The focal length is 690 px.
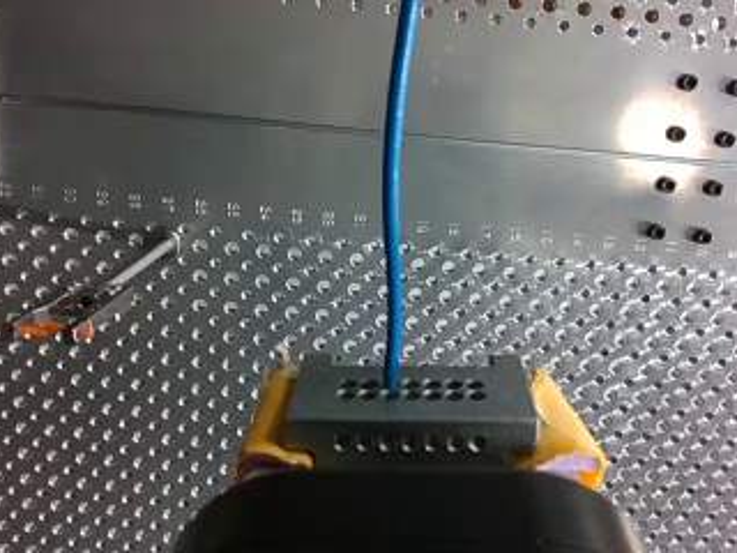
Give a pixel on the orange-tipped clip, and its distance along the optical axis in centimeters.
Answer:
(77, 309), 31.3 centimeters

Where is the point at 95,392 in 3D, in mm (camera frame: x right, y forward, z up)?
(-186, 482, -80)

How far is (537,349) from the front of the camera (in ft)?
1.508

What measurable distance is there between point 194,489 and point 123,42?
0.301 metres

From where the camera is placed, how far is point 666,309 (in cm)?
44.8

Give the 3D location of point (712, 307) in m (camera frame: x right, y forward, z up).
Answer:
(0.226, 0.446, -0.020)

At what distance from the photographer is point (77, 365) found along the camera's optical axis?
47.3cm

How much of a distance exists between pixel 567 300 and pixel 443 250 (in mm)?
89

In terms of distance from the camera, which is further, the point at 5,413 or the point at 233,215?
the point at 5,413

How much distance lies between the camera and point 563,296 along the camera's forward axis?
0.448m

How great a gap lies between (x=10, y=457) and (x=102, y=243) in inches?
6.86

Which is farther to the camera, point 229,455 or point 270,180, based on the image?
point 229,455

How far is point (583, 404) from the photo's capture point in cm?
46.9

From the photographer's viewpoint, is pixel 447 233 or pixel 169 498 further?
pixel 169 498

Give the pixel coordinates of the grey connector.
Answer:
(413, 408)

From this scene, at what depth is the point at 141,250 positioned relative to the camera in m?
0.450

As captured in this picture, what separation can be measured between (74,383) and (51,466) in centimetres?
6.7

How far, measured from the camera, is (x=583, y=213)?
0.432 metres

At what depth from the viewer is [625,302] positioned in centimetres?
44.8
